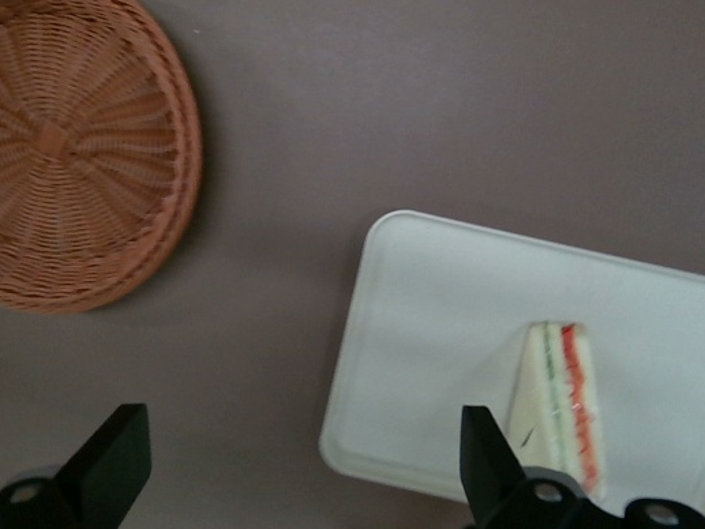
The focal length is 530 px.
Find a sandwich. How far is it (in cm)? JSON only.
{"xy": [562, 402], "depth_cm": 44.4}
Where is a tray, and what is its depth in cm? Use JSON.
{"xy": [427, 318], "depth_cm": 48.8}
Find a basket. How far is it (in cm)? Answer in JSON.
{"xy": [38, 132], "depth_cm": 47.1}
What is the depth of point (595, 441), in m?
0.42
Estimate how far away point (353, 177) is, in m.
0.47
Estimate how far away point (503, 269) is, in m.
0.47
